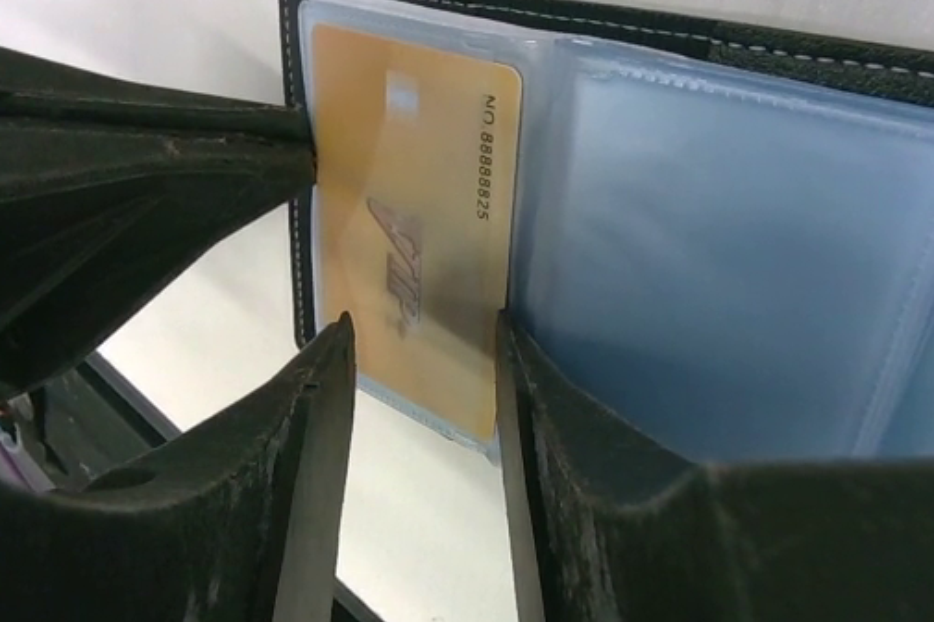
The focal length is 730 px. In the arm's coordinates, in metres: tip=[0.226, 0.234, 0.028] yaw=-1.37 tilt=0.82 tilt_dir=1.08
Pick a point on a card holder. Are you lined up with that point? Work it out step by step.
Card holder: at (775, 230)
Spot straight below the gripper: (459, 320)
Error right in the image ≈ 0.060 m
Error up in the image ≈ 0.034 m
Image right, in the arm's axes = (cos(yaw), sin(yaw)) = (cos(-1.37), sin(-1.37)) = (0.199, -0.980)
Image up, in the arm's axes = (-sin(yaw), cos(yaw)) = (0.980, 0.199)
Move = error right × image right + error up × image up = 0.060 × (0.199, -0.980) + 0.034 × (0.980, 0.199) = (0.045, -0.052) m
New position = tip + move = (0.226, 0.234) + (0.045, -0.052) = (0.271, 0.182) m
Length of the move = √(0.045² + (-0.052)²) = 0.069 m
Lined up (within 0.02 m)? 0.069 ≥ 0.02, so no
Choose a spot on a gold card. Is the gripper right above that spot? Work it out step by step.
Gold card: at (415, 121)
Spot straight below the gripper: (459, 320)
Error right in the image ≈ -0.010 m
Error up in the image ≈ 0.042 m
Image right, in the arm's axes = (cos(yaw), sin(yaw)) = (cos(-1.37), sin(-1.37)) = (0.199, -0.980)
Image up, in the arm's axes = (-sin(yaw), cos(yaw)) = (0.980, 0.199)
Move = error right × image right + error up × image up = -0.010 × (0.199, -0.980) + 0.042 × (0.980, 0.199) = (0.039, 0.018) m
New position = tip + move = (0.226, 0.234) + (0.039, 0.018) = (0.265, 0.252) m
Length of the move = √(0.039² + 0.018²) = 0.043 m
Lined up (within 0.02 m)? 0.043 ≥ 0.02, so no
